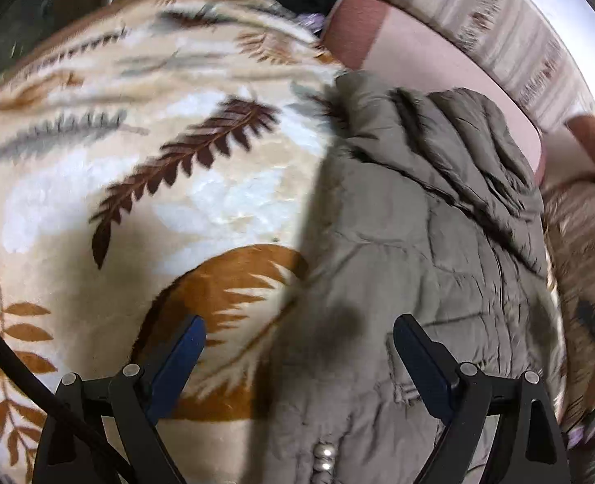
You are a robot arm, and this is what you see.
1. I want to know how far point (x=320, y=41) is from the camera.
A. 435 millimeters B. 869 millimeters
A. 435 millimeters
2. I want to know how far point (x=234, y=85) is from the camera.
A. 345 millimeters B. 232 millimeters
B. 232 millimeters
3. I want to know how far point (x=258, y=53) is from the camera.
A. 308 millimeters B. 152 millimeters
A. 308 millimeters
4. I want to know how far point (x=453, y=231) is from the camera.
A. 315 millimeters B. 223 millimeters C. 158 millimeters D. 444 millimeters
B. 223 millimeters
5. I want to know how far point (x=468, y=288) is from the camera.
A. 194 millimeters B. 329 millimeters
A. 194 millimeters
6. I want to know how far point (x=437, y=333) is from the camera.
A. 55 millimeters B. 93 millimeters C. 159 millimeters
C. 159 millimeters
